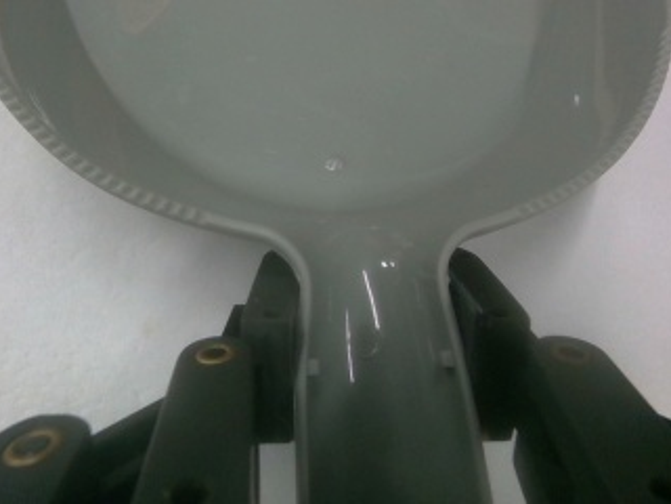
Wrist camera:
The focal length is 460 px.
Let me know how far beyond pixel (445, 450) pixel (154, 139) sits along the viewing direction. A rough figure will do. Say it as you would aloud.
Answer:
Four centimetres
